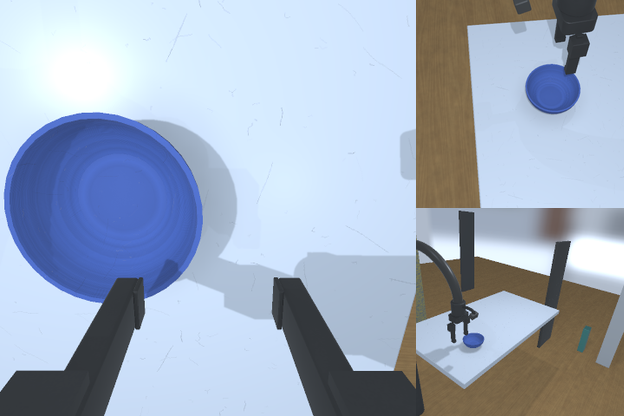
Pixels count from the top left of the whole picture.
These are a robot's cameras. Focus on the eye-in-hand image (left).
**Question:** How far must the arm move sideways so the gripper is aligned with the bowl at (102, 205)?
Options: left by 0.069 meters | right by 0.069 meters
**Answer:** left by 0.069 meters

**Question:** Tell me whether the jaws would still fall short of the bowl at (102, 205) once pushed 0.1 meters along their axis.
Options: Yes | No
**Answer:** No

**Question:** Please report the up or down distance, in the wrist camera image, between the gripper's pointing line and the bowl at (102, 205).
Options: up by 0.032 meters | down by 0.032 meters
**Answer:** up by 0.032 meters

